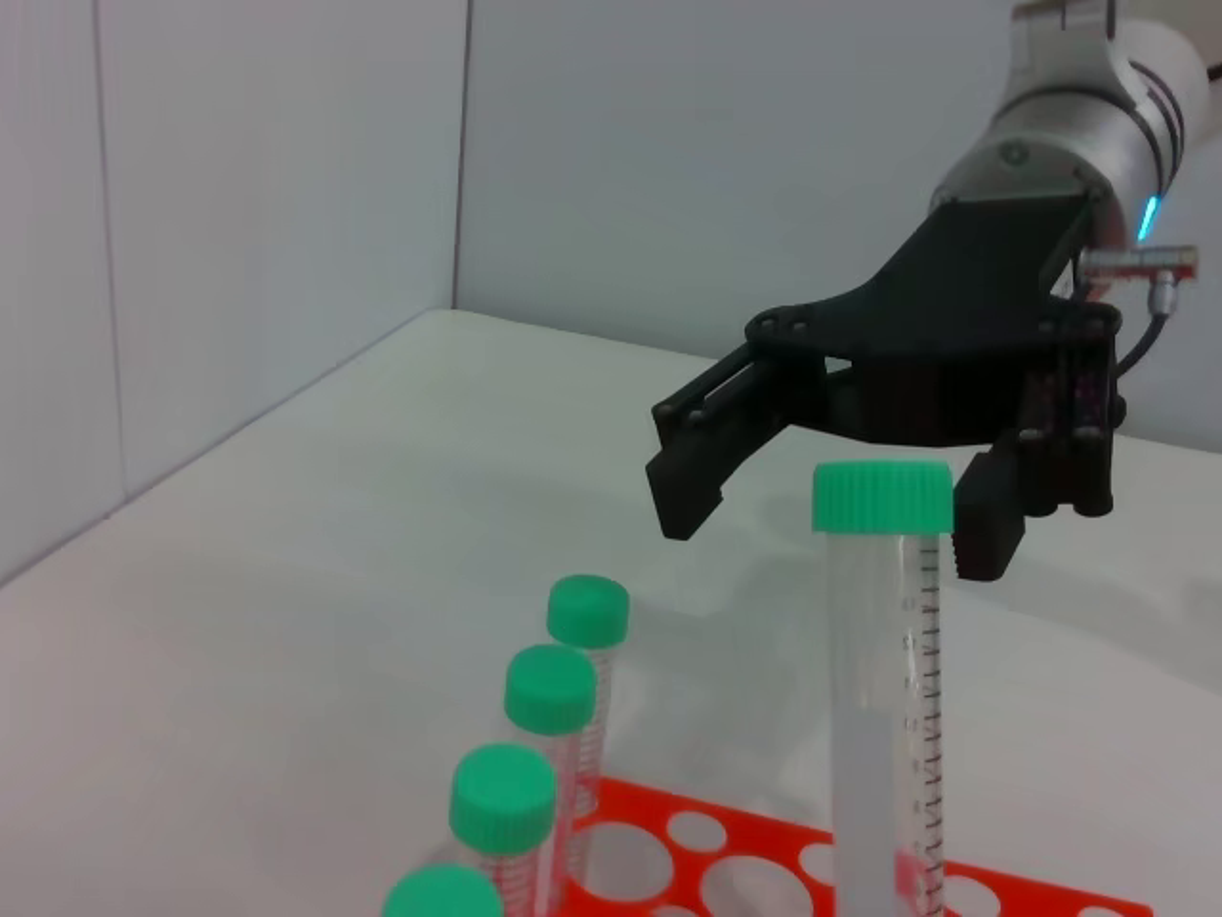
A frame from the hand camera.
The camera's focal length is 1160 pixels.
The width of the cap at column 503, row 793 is twenty millimetres.
